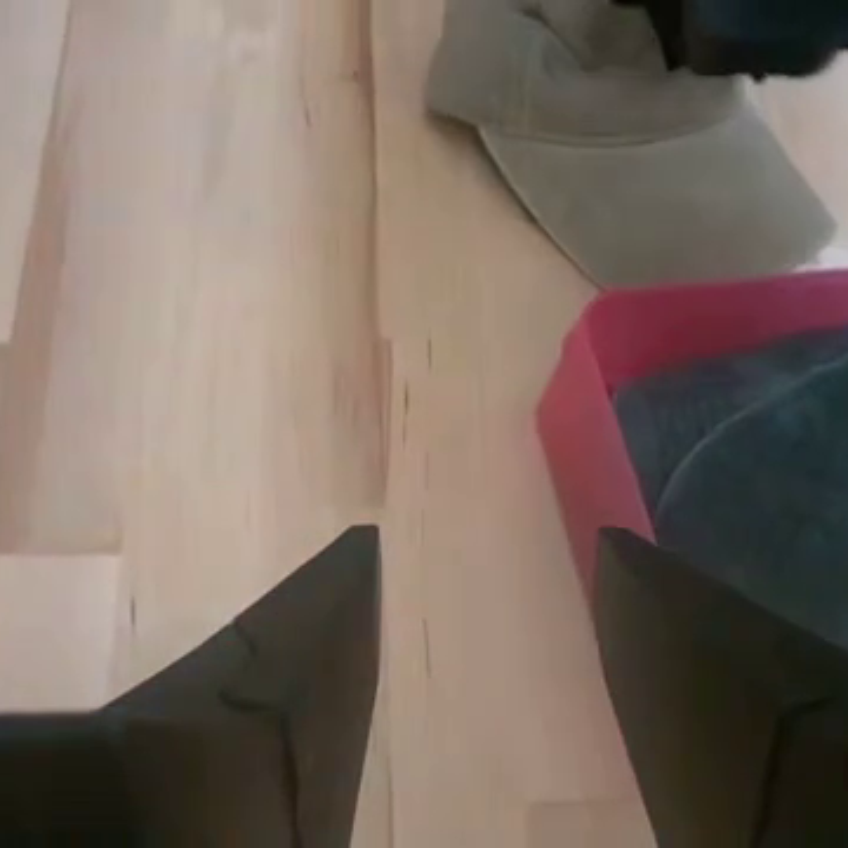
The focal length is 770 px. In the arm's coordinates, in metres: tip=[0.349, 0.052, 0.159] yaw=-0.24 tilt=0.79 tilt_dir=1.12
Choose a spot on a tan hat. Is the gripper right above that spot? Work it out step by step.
Tan hat: pixel (646, 166)
Going straight down, the gripper lands at: (353, 676)
Error right in the image ~ 0.129 m
Error up in the image ~ 0.231 m
Image right, in the arm's axes = (cos(yaw), sin(yaw)) = (cos(-0.24), sin(-0.24)) = (0.971, -0.238)
Image up, in the arm's axes = (-sin(yaw), cos(yaw)) = (0.238, 0.971)
Move = error right * image right + error up * image up = 0.129 * (0.971, -0.238) + 0.231 * (0.238, 0.971) = (0.180, 0.194) m
Goal = tip + move = (0.349, 0.052) + (0.180, 0.194) = (0.529, 0.246) m
Distance to move = sqrt(0.180**2 + 0.194**2) = 0.265 m
Lined up (within 0.02 m)? 0.265 >= 0.02, so no
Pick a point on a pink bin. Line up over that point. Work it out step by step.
Pink bin: pixel (646, 330)
Going straight down, the gripper lands at: (353, 676)
Error right in the image ~ 0.100 m
Error up in the image ~ 0.120 m
Image right, in the arm's axes = (cos(yaw), sin(yaw)) = (cos(-0.24), sin(-0.24)) = (0.971, -0.238)
Image up, in the arm's axes = (-sin(yaw), cos(yaw)) = (0.238, 0.971)
Move = error right * image right + error up * image up = 0.100 * (0.971, -0.238) + 0.120 * (0.238, 0.971) = (0.126, 0.093) m
Goal = tip + move = (0.349, 0.052) + (0.126, 0.093) = (0.475, 0.145) m
Distance to move = sqrt(0.126**2 + 0.093**2) = 0.157 m
Already lined up (within 0.02 m)? 0.157 >= 0.02, so no
